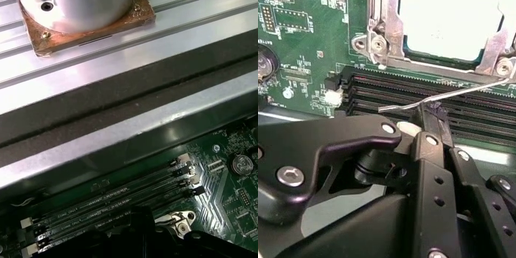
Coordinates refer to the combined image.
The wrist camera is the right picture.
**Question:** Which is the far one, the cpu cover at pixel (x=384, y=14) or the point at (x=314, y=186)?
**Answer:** It would be the cpu cover at pixel (x=384, y=14).

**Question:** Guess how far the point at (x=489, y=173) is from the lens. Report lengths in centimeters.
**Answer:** 19.5cm from the camera.

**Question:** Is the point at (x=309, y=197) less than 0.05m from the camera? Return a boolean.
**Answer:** False

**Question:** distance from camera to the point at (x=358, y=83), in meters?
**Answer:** 0.186m.

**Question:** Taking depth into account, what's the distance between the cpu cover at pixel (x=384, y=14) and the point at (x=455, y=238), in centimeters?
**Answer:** approx 11.8cm

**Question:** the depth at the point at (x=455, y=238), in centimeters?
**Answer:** It's roughly 7.0cm from the lens.

